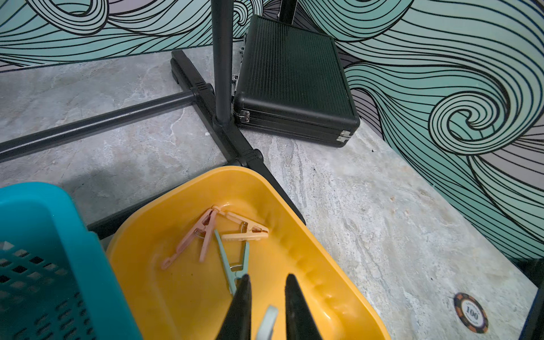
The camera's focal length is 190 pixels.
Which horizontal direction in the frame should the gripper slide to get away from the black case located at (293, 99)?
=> left
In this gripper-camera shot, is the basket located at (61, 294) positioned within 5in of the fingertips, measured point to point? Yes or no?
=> No
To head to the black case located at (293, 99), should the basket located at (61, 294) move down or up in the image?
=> up
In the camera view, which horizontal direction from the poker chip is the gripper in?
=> left
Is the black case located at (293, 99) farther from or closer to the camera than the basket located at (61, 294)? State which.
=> farther
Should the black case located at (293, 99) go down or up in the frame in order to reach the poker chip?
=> down
